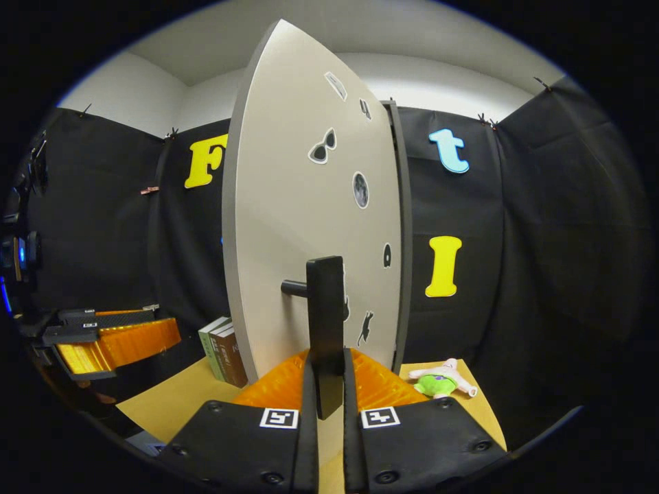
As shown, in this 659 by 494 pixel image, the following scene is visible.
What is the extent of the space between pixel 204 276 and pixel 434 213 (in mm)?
993

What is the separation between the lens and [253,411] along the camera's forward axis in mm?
57

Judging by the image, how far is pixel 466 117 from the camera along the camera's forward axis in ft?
2.598

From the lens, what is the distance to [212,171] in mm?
800

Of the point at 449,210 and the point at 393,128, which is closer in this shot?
the point at 393,128

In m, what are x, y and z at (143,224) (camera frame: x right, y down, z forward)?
(-0.874, -0.128, 0.759)

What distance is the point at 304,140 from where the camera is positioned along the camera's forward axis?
151 mm

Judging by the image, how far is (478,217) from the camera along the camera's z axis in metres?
0.802

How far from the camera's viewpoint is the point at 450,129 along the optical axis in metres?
0.805

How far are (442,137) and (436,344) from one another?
1.100 m

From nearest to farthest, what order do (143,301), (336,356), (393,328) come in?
(336,356)
(393,328)
(143,301)

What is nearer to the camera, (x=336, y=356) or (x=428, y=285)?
(x=336, y=356)

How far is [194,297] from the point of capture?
31.66 inches

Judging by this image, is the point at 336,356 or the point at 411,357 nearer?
the point at 336,356

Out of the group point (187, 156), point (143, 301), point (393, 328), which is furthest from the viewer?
point (187, 156)

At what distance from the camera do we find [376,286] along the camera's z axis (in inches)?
11.16

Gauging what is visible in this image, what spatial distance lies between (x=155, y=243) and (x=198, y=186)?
37.6cm

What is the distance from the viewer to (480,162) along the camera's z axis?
78.8 centimetres

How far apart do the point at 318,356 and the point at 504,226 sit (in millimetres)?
1079

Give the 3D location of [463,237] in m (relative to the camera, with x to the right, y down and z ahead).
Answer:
(0.570, -0.048, 0.816)

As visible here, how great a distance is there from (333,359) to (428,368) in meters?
0.874

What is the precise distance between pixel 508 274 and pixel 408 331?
1.821 feet

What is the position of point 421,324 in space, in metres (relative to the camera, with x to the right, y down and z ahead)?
(0.409, 0.384, 0.856)
